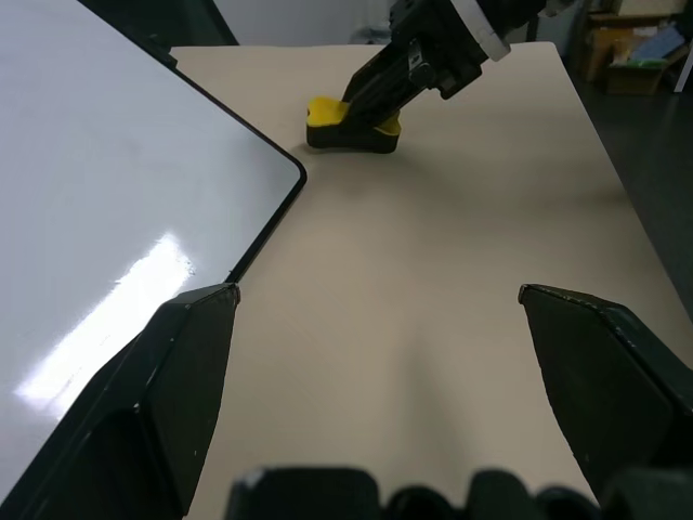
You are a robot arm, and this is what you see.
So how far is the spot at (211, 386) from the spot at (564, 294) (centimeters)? I'd say 7.3 centimeters.
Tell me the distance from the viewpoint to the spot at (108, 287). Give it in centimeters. 17.6 centimeters from the camera.
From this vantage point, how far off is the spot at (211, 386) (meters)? The spot at (211, 386) sits about 0.082 meters away.
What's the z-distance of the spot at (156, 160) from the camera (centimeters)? It's roughly 23.3 centimeters from the lens.
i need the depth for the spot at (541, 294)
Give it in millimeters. The camera is 97 millimeters from the spot at (541, 294).
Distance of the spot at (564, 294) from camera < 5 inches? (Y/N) Y
